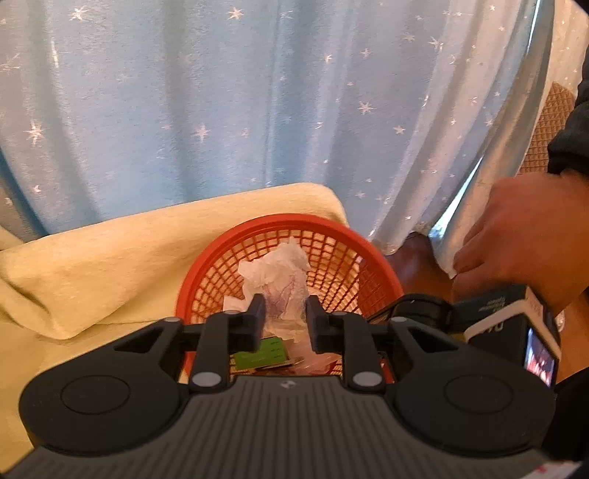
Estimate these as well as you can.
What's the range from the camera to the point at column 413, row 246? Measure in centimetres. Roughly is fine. 116 centimetres
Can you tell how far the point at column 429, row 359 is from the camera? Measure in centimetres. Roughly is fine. 6 centimetres
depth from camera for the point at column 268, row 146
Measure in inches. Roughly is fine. 19 inches
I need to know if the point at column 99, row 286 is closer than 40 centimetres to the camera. yes
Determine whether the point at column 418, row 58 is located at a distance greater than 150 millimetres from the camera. yes
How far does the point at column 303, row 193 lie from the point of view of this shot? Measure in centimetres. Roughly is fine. 38 centimetres
